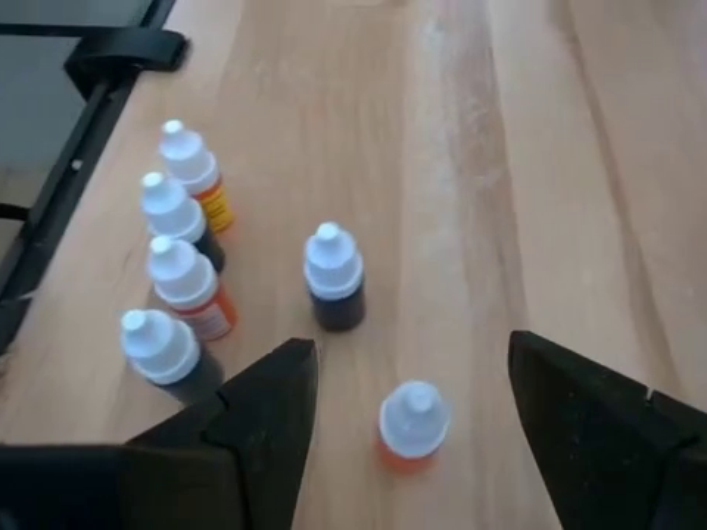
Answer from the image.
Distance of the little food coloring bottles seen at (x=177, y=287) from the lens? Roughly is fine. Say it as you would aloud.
Fourteen centimetres.
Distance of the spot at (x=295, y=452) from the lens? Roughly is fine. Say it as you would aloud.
Nine centimetres.
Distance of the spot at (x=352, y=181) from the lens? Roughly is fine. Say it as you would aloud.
Twenty-one centimetres.
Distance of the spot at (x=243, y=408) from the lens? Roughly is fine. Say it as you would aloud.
Seven centimetres.
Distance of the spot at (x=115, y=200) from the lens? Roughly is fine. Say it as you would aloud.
Twenty-one centimetres.
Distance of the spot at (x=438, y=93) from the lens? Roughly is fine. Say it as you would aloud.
Twenty-three centimetres.
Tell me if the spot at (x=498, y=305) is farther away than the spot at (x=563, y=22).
No.
